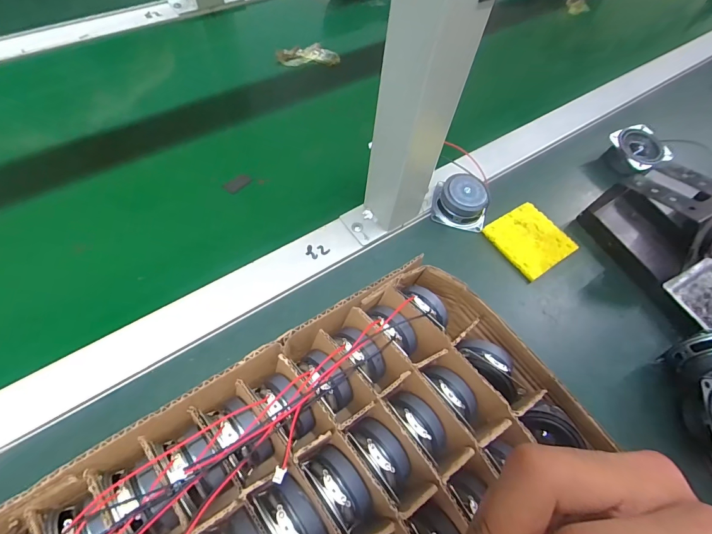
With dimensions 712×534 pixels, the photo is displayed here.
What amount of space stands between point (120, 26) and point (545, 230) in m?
0.580

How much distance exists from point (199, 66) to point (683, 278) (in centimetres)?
66.1

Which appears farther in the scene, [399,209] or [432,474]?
[399,209]

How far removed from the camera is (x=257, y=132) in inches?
15.36

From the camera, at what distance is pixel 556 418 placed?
0.734ft

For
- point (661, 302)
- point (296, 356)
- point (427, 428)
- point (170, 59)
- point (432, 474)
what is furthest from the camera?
point (170, 59)

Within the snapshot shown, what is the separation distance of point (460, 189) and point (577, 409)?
0.202 metres

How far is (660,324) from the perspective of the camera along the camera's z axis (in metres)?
0.298

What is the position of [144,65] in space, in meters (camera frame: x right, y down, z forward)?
(-0.300, -0.286, 0.509)

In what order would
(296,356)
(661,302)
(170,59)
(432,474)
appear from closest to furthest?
(432,474)
(296,356)
(661,302)
(170,59)

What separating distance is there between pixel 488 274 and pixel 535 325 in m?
0.061

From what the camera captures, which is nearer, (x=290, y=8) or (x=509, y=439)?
(x=509, y=439)

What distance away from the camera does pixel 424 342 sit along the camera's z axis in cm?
25.3

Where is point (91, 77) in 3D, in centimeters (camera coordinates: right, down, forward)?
(-35.6, -25.4, 48.3)

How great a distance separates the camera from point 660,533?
10.8cm

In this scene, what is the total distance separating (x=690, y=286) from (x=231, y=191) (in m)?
0.436

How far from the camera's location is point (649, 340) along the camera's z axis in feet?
0.989

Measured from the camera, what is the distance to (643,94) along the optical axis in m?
0.482

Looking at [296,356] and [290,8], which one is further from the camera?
[290,8]

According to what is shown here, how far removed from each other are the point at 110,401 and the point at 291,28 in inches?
23.89

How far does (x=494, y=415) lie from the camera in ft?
0.761

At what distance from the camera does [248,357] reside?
21.9 cm

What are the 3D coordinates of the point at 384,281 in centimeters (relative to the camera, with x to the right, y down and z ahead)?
(2.0, 1.0, 25.2)
